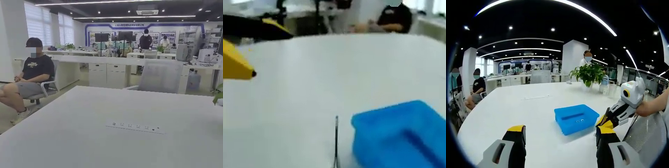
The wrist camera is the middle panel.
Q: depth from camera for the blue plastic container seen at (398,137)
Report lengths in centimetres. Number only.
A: 24.9
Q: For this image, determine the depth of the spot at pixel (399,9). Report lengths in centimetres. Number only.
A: 190.5
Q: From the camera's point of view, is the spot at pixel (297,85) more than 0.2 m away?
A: yes
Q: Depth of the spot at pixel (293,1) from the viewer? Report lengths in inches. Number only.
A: 139.2
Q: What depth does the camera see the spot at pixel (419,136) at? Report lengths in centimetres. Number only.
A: 24.2
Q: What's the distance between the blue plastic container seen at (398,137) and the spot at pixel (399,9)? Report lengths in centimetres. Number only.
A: 202.9
